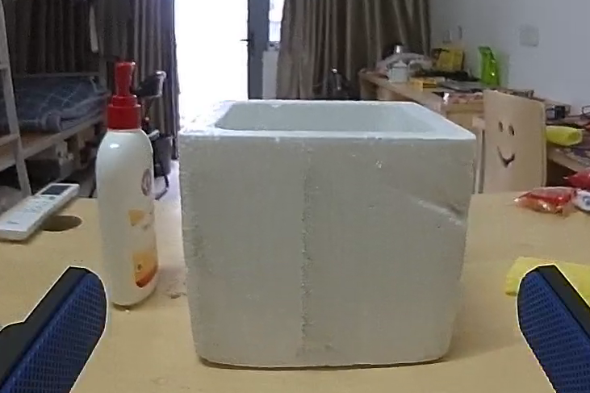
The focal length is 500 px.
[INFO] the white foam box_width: 173 millimetres
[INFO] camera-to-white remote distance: 537 millimetres
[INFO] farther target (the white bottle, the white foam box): the white bottle
